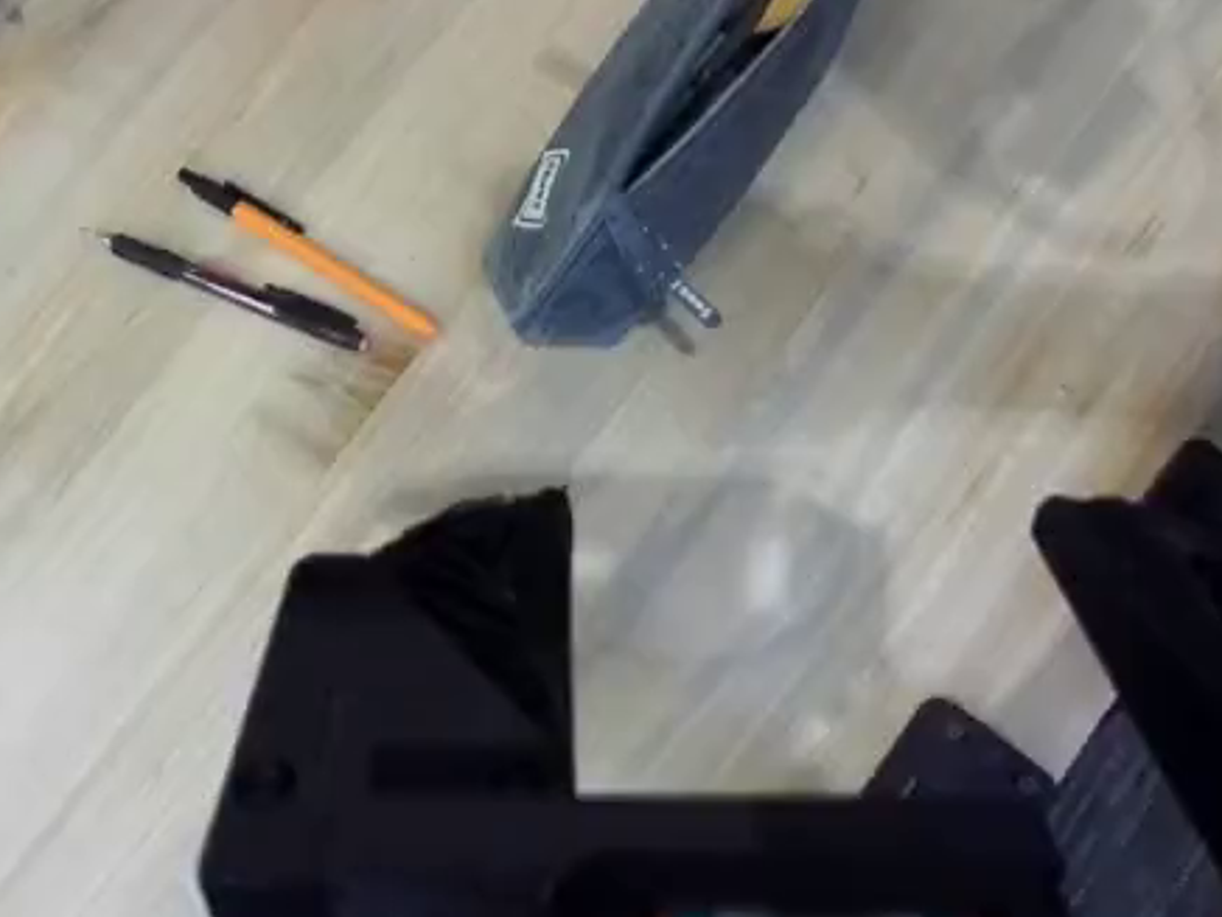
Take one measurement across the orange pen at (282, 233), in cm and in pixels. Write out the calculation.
Physical size ≈ 14.2 cm
Edge pixels: (183, 172), (436, 328)
Size in the image = √((436 − 183)² + (328 − 172)²) = 297 px
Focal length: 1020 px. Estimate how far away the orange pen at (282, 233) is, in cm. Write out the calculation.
Distance from the camera = focal length × physical size ÷ size in the image = 1020 × 14.2 ÷ 297 = 48.8 cm
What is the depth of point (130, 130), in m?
0.49
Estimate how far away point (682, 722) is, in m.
0.47
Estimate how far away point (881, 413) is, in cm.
48.8
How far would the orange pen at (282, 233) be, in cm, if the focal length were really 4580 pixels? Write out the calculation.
Distance from the camera = focal length × physical size ÷ size in the image = 4580 × 14.2 ÷ 297 = 219.0 cm
